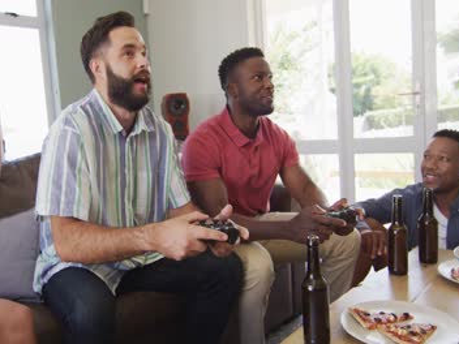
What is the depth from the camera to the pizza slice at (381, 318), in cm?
101.3
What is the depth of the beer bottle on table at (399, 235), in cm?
136.8
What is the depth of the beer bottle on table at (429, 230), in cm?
145.2
